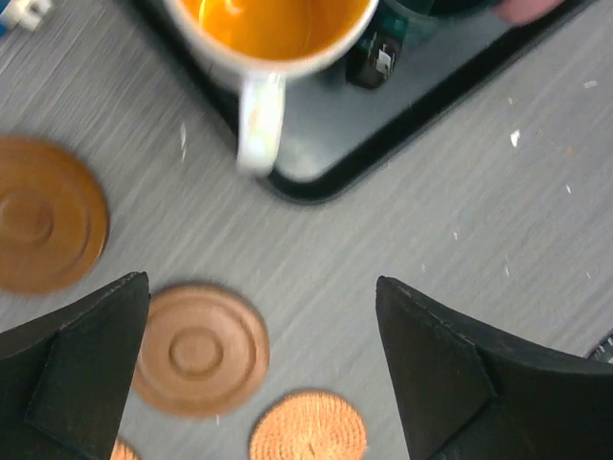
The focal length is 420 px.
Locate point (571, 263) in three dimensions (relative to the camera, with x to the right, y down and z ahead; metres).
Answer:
(0.215, 0.027, 0.356)

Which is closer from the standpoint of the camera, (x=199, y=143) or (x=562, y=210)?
(x=199, y=143)

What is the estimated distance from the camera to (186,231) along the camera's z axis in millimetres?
290

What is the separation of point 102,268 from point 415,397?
247 millimetres

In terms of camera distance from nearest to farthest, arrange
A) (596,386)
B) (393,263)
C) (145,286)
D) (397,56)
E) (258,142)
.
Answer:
(596,386), (145,286), (258,142), (397,56), (393,263)

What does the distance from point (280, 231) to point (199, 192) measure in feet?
0.21

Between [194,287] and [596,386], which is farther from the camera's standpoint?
[194,287]

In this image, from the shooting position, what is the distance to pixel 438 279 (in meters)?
0.34

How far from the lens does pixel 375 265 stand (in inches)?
12.76

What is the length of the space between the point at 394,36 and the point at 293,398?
26.8 cm

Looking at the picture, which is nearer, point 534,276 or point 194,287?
point 194,287

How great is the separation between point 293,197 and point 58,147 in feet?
0.52

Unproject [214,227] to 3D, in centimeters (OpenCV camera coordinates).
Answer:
(-6.7, -0.2, 29.3)

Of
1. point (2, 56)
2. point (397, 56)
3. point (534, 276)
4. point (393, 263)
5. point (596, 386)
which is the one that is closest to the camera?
point (596, 386)

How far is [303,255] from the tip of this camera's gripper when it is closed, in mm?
163

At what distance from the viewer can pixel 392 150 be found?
0.924 ft

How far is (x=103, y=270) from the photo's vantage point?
0.28 meters

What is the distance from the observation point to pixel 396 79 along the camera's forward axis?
0.958 feet

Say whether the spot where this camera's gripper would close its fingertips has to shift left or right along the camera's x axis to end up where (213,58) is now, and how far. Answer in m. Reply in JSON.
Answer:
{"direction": "left", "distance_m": 0.021}

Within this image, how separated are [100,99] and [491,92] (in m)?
0.27

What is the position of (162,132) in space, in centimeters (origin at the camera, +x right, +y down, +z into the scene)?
(-9.8, -6.6, 27.2)

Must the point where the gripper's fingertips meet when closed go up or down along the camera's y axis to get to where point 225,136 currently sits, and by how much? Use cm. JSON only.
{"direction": "up", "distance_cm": 8.3}

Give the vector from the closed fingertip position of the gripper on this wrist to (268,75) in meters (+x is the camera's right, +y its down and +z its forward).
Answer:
(0.001, -0.082, 0.021)

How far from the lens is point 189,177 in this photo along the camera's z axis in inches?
11.10

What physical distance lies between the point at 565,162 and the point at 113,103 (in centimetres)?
33.4

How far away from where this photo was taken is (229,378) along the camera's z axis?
1.028 feet

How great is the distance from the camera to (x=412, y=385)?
113 millimetres
